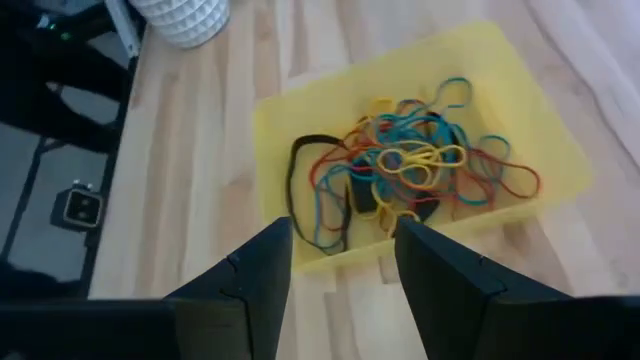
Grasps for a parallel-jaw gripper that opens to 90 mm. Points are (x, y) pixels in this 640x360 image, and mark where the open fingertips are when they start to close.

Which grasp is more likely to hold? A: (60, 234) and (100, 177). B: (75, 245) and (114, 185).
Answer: A

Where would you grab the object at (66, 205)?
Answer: [[65, 232], [95, 184]]

